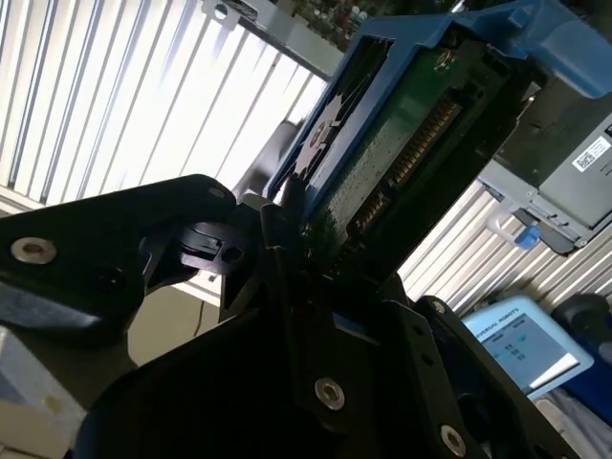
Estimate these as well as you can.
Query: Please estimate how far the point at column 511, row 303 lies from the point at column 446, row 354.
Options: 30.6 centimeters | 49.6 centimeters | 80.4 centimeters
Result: 49.6 centimeters
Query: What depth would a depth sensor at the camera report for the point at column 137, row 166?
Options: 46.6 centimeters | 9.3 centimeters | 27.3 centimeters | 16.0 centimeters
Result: 46.6 centimeters
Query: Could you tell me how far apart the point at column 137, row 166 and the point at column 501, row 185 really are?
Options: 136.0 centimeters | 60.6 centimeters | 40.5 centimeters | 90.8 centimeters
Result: 40.5 centimeters
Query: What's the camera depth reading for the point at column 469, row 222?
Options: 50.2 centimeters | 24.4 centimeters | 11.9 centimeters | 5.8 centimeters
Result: 50.2 centimeters
